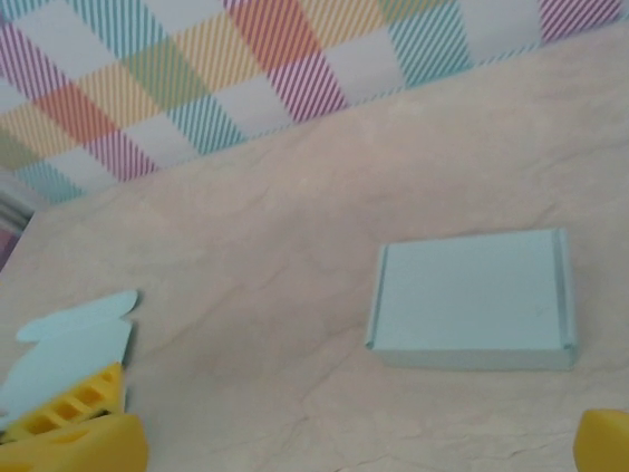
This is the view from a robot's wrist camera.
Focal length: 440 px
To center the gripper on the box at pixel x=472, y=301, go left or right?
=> right
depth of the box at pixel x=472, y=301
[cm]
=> 34.1 cm
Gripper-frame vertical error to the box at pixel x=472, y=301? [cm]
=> down by 10.1 cm
